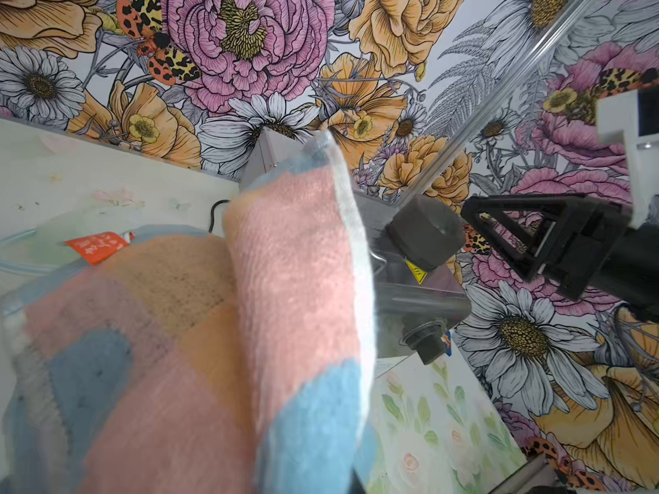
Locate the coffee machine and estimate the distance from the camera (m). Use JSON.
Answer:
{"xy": [419, 294], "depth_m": 0.279}

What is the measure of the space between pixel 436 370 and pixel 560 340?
0.981 feet

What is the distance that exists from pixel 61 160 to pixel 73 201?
0.344ft

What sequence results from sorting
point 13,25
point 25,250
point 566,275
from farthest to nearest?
point 13,25 > point 25,250 > point 566,275

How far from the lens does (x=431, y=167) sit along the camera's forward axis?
38.97 inches

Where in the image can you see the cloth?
(294, 299)

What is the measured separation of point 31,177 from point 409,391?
76.1 centimetres

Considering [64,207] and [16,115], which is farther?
[16,115]

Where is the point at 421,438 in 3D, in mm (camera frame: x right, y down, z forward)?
(160, 317, 515)

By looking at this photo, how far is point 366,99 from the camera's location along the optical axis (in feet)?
2.402

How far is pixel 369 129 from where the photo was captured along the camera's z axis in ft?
2.633

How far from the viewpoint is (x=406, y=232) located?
1.049 feet

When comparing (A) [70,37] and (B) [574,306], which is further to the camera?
(B) [574,306]

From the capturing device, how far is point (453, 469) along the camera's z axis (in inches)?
20.28

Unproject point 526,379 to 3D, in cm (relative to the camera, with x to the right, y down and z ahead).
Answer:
(48.0, 30.5, 73.9)

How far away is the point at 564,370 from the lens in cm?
68.9

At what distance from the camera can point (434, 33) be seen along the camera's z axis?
68.5 cm

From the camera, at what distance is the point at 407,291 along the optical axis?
0.884 ft

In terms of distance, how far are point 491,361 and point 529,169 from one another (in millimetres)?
490
